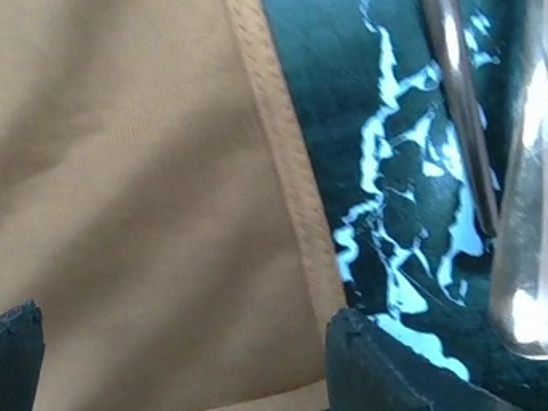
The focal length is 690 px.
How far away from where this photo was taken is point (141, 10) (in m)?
0.16

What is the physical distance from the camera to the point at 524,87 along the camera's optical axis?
14.3cm

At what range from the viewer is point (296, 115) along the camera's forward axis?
0.545 feet

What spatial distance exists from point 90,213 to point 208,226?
31mm

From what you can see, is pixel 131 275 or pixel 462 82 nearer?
pixel 462 82

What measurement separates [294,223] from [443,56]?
5.1 centimetres

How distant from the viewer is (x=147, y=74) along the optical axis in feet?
0.55

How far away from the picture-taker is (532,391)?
18.0 cm

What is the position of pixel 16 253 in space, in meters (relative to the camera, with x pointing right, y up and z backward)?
(-0.069, -0.013, -0.181)

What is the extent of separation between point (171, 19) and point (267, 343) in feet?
0.28

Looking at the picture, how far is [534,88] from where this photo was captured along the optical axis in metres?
0.14

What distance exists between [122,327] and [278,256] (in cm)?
4.7

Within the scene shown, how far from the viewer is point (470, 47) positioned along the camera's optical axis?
15.9cm

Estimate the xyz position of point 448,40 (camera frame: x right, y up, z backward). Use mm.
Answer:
(37, 35, -156)

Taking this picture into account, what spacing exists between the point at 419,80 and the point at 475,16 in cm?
1.8

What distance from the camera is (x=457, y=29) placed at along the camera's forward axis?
0.15 metres

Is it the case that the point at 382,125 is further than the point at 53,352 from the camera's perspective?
No

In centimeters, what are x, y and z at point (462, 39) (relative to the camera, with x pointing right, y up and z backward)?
(4.0, 3.6, -15.6)

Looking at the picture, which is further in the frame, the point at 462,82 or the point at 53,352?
the point at 53,352

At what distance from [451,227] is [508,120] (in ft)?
0.09

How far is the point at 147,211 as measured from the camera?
0.17 metres
